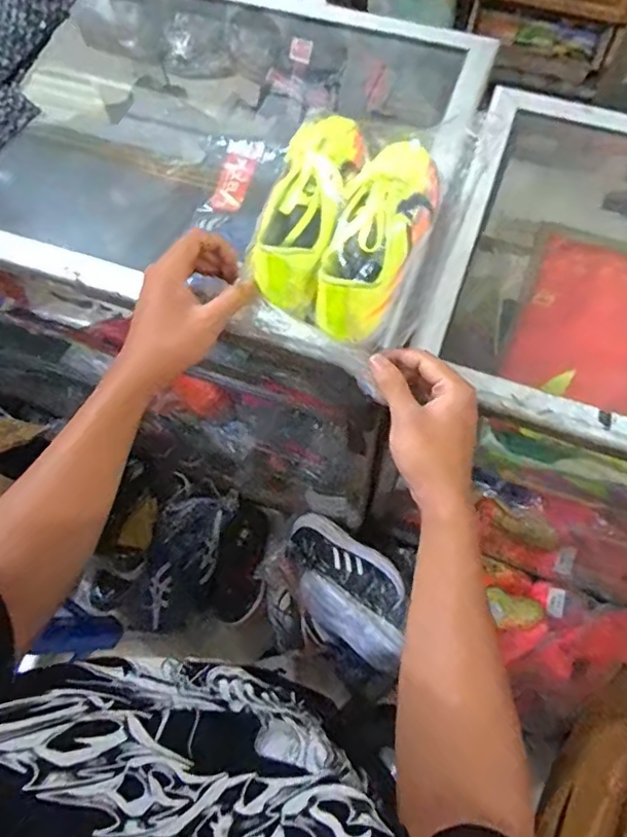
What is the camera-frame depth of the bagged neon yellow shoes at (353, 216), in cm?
53.2
